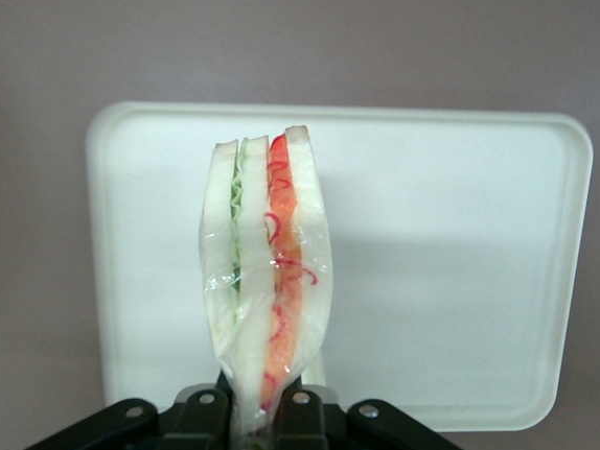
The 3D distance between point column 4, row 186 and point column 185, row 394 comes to 279 millimetres.
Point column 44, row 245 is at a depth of 315 millimetres.
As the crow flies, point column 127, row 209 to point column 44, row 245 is 73 millimetres.
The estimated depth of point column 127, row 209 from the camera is 312 millimetres.
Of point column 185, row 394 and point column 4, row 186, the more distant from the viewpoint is point column 4, row 186.
